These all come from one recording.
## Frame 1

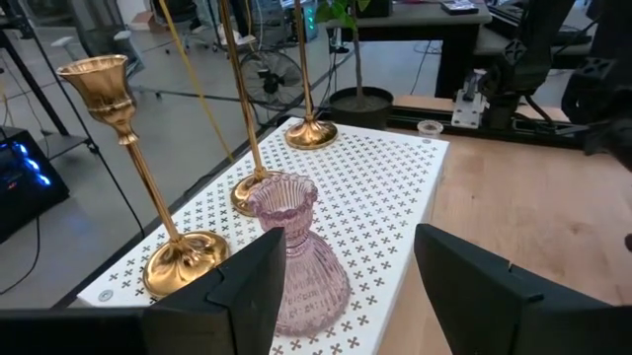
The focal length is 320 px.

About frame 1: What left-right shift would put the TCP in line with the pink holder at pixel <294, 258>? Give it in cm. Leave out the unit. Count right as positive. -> -2.5
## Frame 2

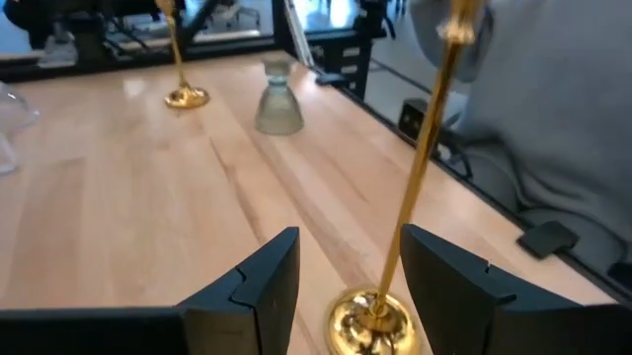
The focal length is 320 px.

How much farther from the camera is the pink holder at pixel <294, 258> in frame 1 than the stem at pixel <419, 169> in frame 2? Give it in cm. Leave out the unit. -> 6.5
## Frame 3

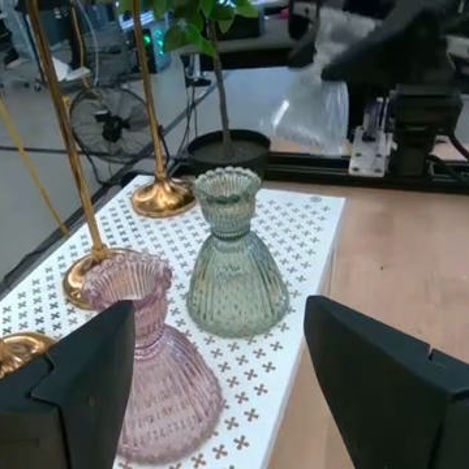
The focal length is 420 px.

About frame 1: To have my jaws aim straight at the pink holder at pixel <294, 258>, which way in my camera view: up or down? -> down
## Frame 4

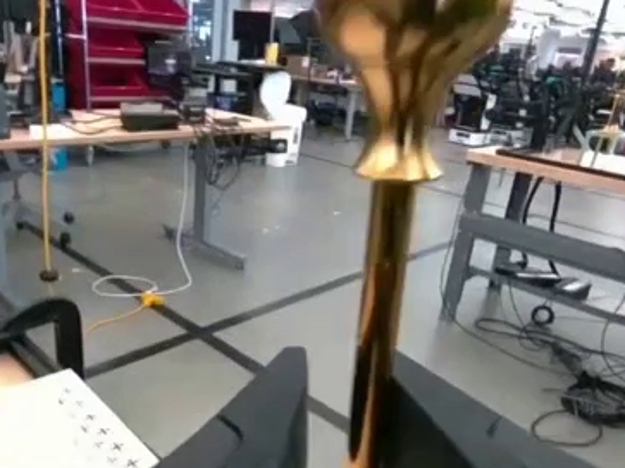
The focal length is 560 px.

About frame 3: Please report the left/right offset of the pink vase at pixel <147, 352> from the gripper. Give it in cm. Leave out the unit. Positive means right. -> -2.4
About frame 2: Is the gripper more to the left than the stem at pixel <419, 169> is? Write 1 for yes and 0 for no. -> 1
